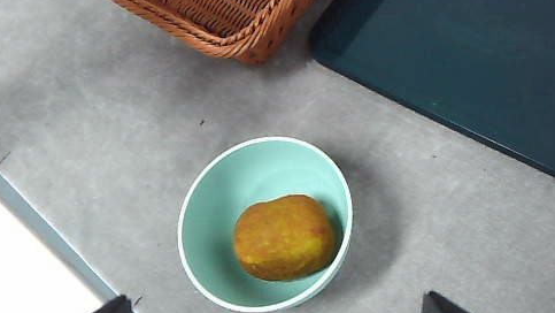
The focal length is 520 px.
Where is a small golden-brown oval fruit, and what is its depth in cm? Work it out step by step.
Location: (285, 236)
Edge pixels: (235, 251), (334, 225)
Span in the image = √((334 − 235)² + (251 − 225)²) = 102 px
True span ≈ 6.8 cm
Depth = focal length × true span / span in the image = 520 × 6.8 / 102 = 34.7 cm
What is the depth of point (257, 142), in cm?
35.6
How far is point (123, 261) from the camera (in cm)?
41.9
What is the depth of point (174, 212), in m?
0.423
